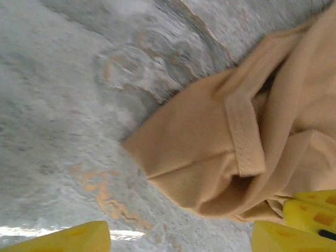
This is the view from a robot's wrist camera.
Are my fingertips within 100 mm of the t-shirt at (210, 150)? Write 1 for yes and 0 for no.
1
